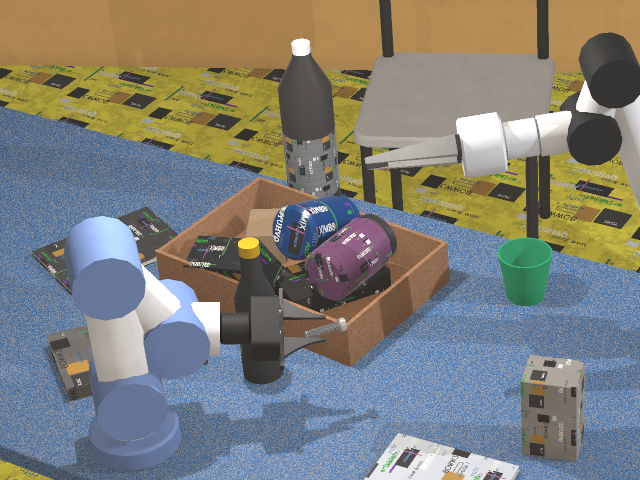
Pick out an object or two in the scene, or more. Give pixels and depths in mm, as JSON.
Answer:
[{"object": "jar", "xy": [350, 256], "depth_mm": 2755}]

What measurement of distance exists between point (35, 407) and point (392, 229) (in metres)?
0.630

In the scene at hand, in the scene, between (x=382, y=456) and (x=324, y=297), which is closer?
(x=382, y=456)

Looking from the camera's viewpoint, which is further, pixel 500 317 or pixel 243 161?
pixel 243 161

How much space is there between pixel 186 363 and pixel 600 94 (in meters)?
0.674

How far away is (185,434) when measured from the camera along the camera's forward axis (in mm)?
2614

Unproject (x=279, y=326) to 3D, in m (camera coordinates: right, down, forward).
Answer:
(-0.056, 0.120, 2.539)

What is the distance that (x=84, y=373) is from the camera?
2715mm

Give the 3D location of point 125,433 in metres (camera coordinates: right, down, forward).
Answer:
(-0.269, 0.268, 2.526)

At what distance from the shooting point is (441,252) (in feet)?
9.296

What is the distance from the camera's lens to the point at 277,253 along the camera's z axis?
2.944 m

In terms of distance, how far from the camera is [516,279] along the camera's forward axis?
2777mm

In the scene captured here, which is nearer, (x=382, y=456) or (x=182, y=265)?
(x=382, y=456)

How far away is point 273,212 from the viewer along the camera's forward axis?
2983 mm

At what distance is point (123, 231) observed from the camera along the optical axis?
2.446 m

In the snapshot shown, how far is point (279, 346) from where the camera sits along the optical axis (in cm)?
252.7

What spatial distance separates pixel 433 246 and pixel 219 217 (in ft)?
1.203

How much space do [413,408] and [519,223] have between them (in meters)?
2.093
